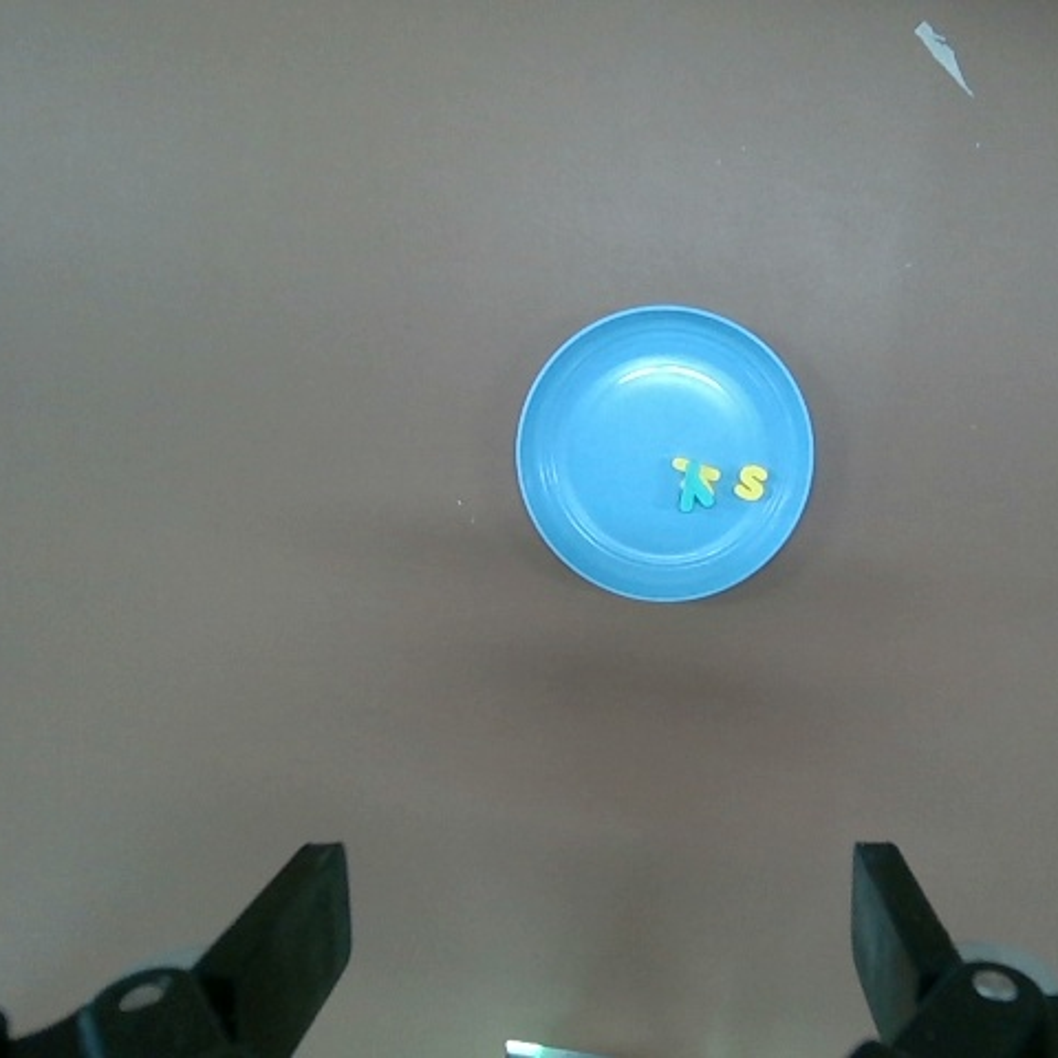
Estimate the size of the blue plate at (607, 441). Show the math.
Real size ≈ 19.8 cm
Edge pixels: (516, 455), (814, 455)
Size in the image = 814 − 516 = 298 px
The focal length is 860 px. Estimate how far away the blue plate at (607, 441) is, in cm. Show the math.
Depth = focal length × real size ÷ size in the image = 860 × 19.8 ÷ 298 = 57.1 cm
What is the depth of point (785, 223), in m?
0.56
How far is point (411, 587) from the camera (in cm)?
62.0
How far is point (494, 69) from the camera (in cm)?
54.8
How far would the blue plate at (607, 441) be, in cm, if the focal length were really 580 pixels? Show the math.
Depth = focal length × real size ÷ size in the image = 580 × 19.8 ÷ 298 = 38.5 cm
